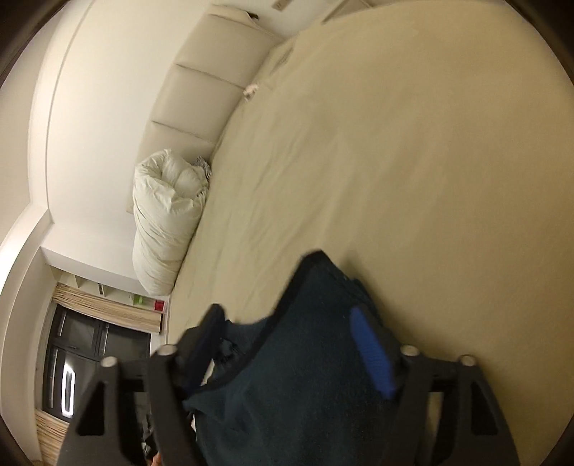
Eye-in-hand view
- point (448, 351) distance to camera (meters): 0.083
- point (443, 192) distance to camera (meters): 0.108
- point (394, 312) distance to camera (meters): 0.120
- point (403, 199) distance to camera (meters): 0.136
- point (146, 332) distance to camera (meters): 2.360
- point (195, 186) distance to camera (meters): 1.122
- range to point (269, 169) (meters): 0.381
